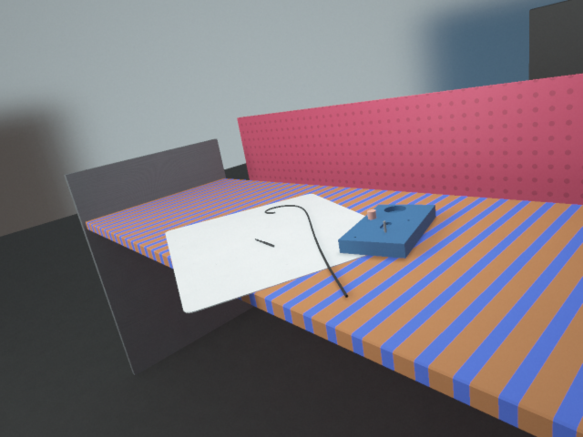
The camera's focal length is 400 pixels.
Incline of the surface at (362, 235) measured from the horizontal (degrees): 0
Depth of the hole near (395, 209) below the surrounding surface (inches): 0.4
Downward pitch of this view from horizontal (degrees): 17
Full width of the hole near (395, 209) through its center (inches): 1.8
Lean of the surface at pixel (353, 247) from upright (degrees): 0
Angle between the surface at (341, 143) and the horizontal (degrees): 90
